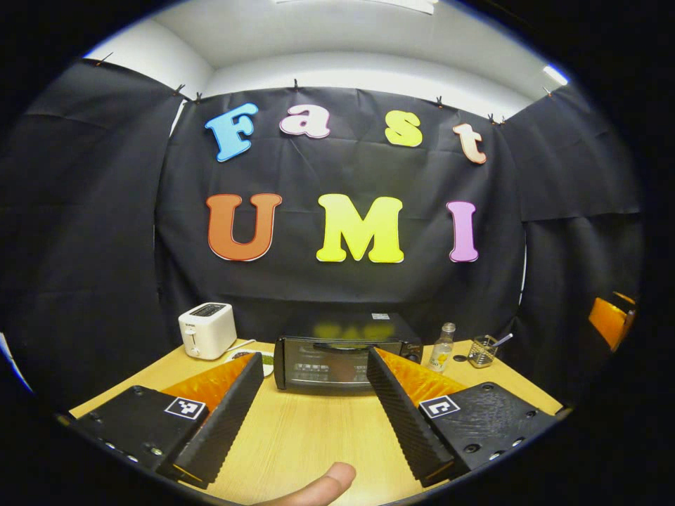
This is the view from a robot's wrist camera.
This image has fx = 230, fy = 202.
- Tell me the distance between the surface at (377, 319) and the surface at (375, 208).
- 49.0 centimeters.
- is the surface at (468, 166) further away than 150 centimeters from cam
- No.
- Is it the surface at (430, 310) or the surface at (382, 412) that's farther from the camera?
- The surface at (430, 310).
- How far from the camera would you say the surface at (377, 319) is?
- 59.2 centimeters.
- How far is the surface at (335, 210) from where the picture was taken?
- 85.3 centimeters.
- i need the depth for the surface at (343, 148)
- 85.9 centimeters.
